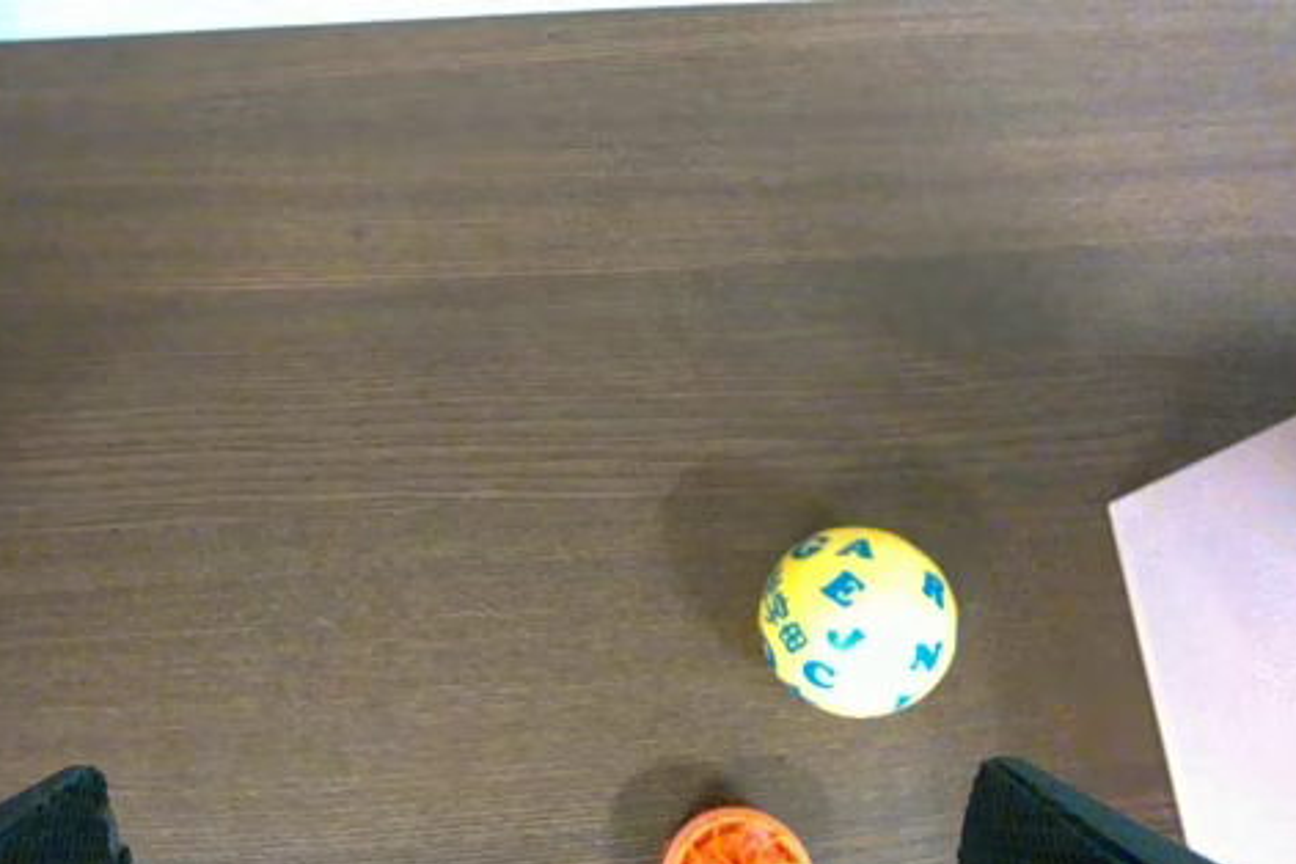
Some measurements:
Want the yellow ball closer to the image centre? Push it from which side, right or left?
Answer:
Right.
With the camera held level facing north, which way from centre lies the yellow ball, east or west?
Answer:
East.
